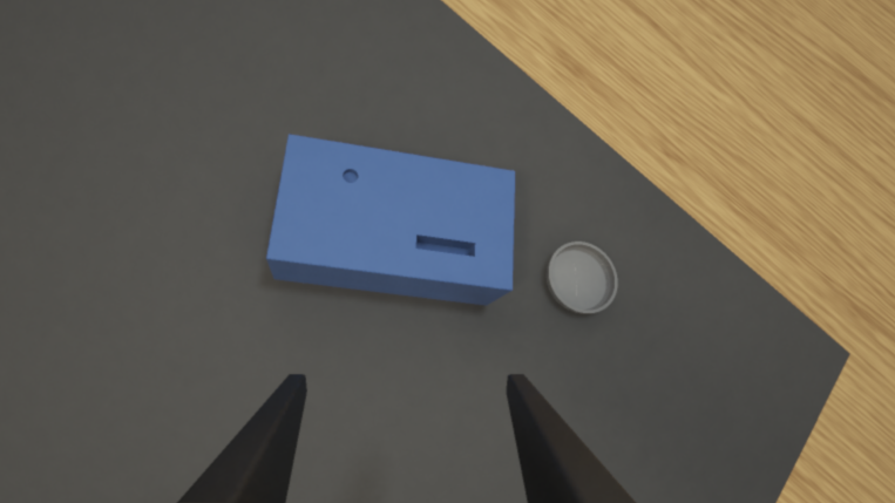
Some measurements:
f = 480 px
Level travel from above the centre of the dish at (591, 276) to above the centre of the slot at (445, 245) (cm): 11
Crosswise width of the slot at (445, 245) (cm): 1
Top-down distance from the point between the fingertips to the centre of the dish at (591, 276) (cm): 18
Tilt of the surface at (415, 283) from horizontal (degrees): 89
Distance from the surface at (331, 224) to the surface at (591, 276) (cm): 20
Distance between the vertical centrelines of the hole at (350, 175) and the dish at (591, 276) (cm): 18
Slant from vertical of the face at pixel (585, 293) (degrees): 90
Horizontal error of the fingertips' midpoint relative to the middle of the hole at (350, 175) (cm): 13
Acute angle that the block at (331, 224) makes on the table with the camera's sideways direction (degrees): 4
